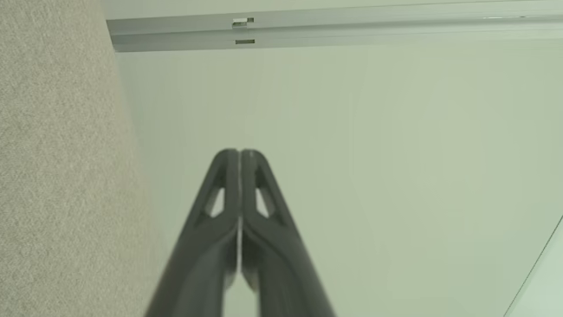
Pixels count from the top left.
Estimate the distance between the camera and the surface at 199,10. A rough figure will do.
27 inches

Compute the depth of the surface at 65,290 in camera coordinates. A rough figure will do.
11 inches

The surface at 480,270 vs the surface at 379,19: is the first one farther from the camera?
yes

